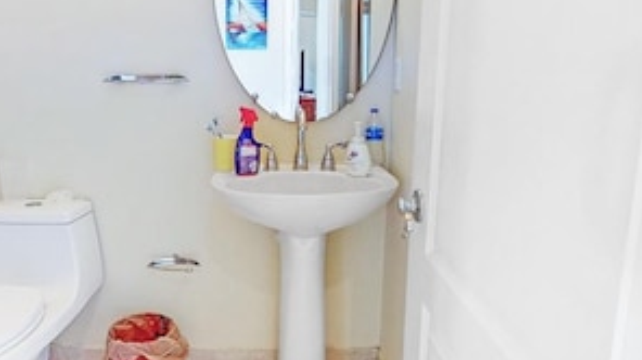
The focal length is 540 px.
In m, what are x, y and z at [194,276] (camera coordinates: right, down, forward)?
(-0.47, 0.35, 1.94)

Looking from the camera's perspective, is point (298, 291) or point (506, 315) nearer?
point (506, 315)

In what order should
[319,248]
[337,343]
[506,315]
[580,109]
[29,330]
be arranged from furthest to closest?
[337,343]
[319,248]
[29,330]
[506,315]
[580,109]

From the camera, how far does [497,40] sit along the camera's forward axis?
75 cm

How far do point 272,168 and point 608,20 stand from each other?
1.33 m

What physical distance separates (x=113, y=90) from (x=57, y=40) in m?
0.24

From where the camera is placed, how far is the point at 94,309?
75.7 inches

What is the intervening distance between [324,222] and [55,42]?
41.7 inches

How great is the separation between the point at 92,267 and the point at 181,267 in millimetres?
307

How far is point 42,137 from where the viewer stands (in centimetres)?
175

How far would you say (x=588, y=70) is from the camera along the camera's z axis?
0.56 m

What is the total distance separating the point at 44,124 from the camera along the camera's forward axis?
1.75m

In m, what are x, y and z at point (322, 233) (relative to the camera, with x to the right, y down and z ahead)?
(-0.01, 0.15, 1.58)

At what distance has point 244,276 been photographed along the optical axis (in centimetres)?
196

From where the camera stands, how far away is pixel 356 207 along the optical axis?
151 cm

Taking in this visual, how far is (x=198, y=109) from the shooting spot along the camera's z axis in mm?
1783

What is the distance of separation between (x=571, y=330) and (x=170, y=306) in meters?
1.61

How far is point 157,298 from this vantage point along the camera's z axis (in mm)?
1942

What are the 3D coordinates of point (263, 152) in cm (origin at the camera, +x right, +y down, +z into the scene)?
(-20, -9, 180)

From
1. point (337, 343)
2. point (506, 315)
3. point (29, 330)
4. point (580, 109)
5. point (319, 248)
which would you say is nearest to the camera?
point (580, 109)

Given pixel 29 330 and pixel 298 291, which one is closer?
pixel 29 330

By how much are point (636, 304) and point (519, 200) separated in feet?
0.68

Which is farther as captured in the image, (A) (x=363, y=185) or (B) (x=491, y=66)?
(A) (x=363, y=185)
